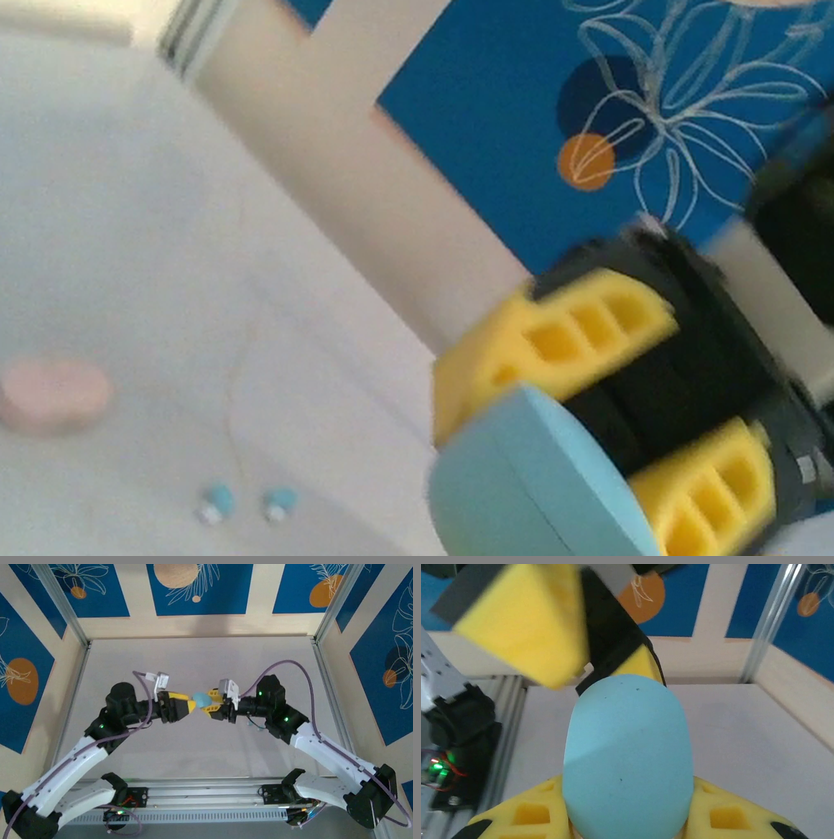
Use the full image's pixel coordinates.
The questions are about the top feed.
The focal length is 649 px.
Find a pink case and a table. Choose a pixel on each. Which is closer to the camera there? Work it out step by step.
Pink case: pixel (50, 394), depth ≈ 38.5 cm
Table: pixel (129, 206), depth ≈ 56.0 cm
Comparison: 38.5 < 56.0
Answer: pink case
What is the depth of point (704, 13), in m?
0.63
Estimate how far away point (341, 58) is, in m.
0.76
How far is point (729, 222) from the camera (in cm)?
67.3
